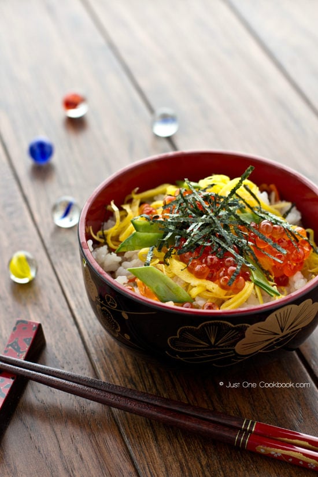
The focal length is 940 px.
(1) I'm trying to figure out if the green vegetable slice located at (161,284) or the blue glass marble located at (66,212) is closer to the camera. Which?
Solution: The green vegetable slice.
